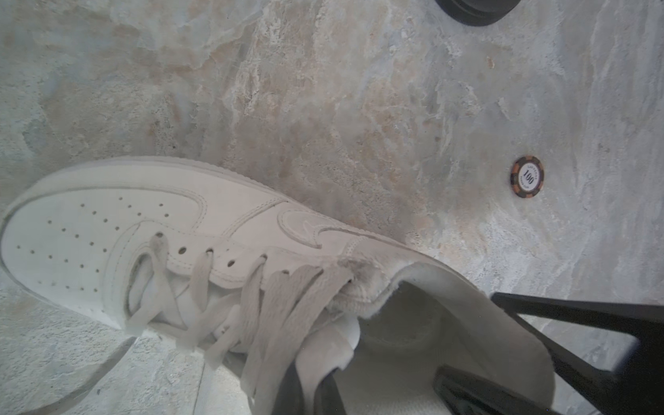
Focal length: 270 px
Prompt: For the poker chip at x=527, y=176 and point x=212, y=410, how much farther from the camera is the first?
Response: 9.4 cm

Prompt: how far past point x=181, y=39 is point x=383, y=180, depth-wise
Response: 6.0 cm

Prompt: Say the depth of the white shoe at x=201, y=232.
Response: 12.3 cm

